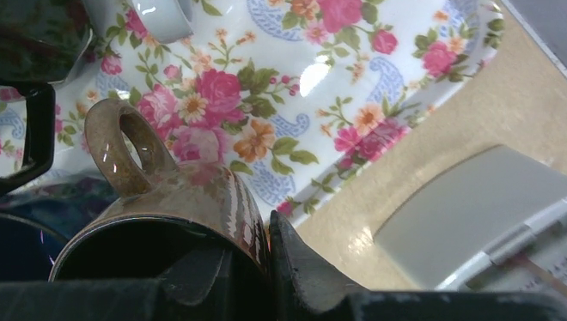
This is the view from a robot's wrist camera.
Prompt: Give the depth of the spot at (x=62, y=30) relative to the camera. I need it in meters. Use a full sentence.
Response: The estimated depth of the spot at (x=62, y=30) from the camera is 0.159 meters.

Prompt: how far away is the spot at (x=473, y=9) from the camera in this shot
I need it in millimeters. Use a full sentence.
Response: The spot at (x=473, y=9) sits 198 millimeters from the camera.

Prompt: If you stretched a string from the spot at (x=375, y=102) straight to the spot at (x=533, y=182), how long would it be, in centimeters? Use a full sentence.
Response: The distance of the spot at (x=375, y=102) from the spot at (x=533, y=182) is about 8.4 centimeters.

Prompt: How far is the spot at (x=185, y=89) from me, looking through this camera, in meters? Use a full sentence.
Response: The camera sees the spot at (x=185, y=89) at a depth of 0.208 meters.

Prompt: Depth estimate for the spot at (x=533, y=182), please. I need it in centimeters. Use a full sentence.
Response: Along the camera's viewing axis, the spot at (x=533, y=182) is 17.7 centimeters out.

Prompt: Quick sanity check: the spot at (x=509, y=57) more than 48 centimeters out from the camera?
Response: No

